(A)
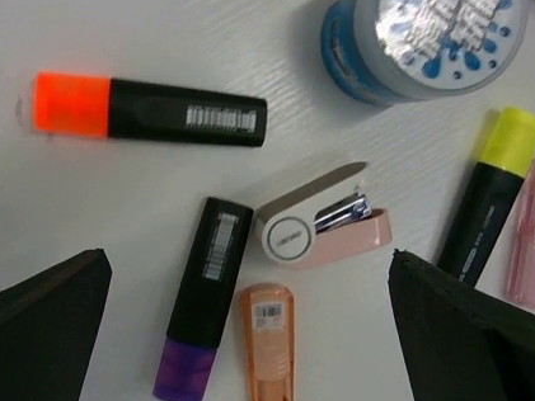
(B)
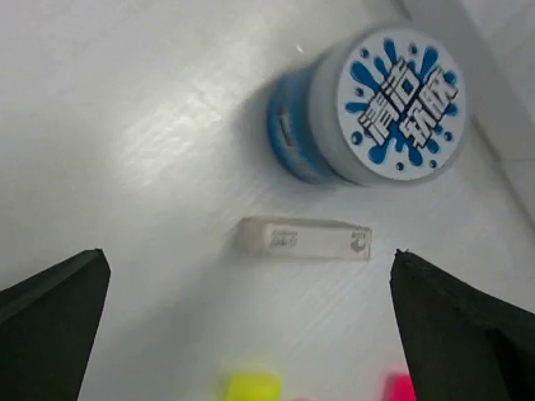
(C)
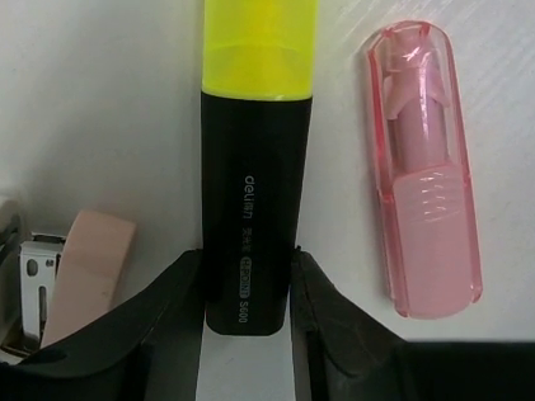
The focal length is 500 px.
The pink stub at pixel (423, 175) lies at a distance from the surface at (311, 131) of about 3 centimetres.
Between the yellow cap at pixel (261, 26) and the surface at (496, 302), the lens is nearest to the yellow cap at pixel (261, 26).
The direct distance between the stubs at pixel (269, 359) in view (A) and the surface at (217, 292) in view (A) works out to 5 centimetres.
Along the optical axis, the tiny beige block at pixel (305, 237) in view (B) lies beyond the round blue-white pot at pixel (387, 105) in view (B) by 4 centimetres.
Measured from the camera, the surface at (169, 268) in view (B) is 23 centimetres away.
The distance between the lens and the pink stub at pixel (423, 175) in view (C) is 13 centimetres.
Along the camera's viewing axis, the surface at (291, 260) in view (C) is 14 centimetres out.
